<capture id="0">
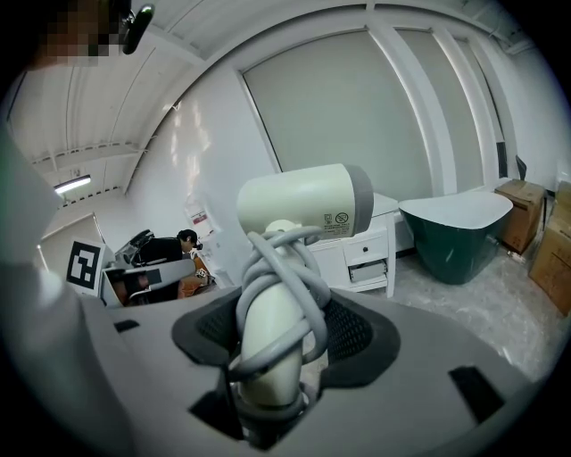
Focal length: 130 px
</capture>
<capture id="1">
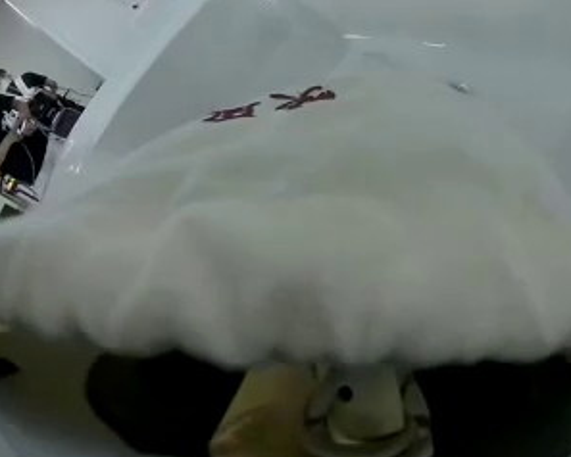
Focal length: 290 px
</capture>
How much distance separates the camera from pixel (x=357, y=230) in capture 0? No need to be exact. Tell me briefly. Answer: Pixel (x=357, y=230) in capture 0 is at a depth of 10cm.
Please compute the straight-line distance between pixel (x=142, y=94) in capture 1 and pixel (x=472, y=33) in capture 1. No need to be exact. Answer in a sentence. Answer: The distance of pixel (x=142, y=94) in capture 1 from pixel (x=472, y=33) in capture 1 is about 37cm.
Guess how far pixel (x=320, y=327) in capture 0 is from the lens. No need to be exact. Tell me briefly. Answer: Pixel (x=320, y=327) in capture 0 sits 6cm from the camera.
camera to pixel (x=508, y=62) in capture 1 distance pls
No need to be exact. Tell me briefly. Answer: Measured from the camera, pixel (x=508, y=62) in capture 1 is 14cm away.
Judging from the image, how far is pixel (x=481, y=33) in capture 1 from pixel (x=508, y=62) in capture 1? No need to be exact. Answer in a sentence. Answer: The segment joining pixel (x=481, y=33) in capture 1 and pixel (x=508, y=62) in capture 1 has a length of 3cm.
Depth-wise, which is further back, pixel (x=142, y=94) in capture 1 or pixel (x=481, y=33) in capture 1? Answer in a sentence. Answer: Comparing pixel (x=481, y=33) in capture 1 and pixel (x=142, y=94) in capture 1, the more distant object is pixel (x=142, y=94) in capture 1.
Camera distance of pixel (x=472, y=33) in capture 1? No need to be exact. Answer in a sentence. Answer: Along the camera's viewing axis, pixel (x=472, y=33) in capture 1 is 15cm out.
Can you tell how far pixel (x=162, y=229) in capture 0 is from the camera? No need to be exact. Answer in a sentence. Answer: Relative to the camera, pixel (x=162, y=229) in capture 0 sits at a depth of 218cm.
